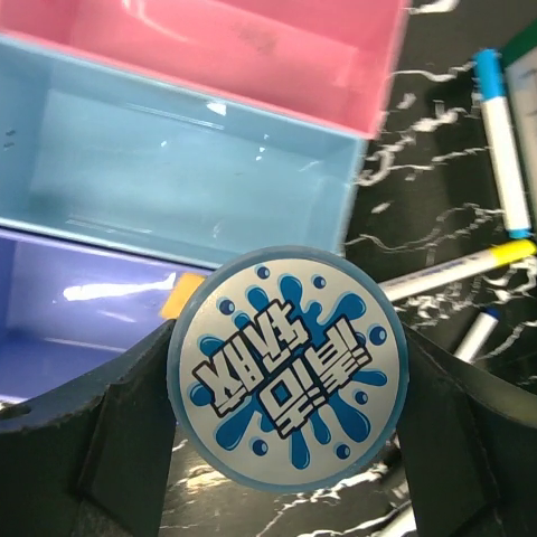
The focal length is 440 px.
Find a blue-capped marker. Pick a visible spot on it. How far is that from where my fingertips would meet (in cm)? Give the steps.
Where the fingertips would meet: at (286, 330), depth ≈ 14.9 cm
Blue-capped marker: at (495, 106), depth ≈ 27.9 cm
Forward = object depth - fingertip depth = 27.9 - 14.9 = 13.0 cm
Right of the fingertips ≈ 13.2 cm
Down from the fingertips ≈ -12.6 cm
Distance = √(forward² + right² + down²) = √(13.0² + 13.2² + (-12.6)²) = 22.4 cm
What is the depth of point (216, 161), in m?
0.26
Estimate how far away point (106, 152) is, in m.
0.25
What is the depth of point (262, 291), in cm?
10.8
